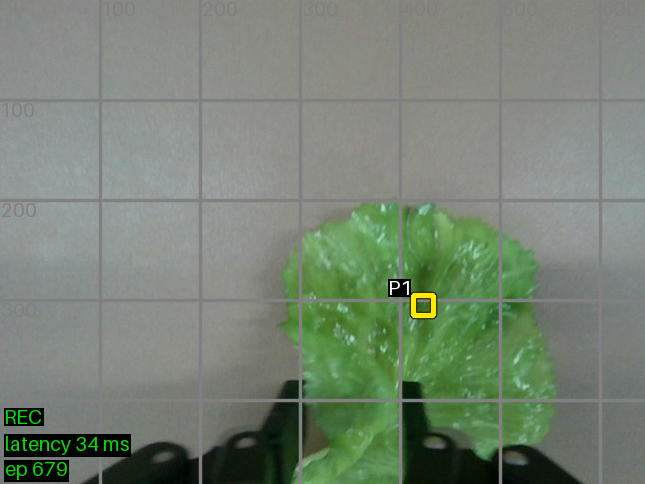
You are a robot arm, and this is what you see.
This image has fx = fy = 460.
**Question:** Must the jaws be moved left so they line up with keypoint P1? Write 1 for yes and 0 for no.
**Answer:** 0

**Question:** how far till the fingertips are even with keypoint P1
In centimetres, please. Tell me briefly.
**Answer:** Approximately 2.3 cm.

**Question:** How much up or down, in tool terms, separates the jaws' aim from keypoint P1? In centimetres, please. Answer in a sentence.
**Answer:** It's 3.9 cm up.

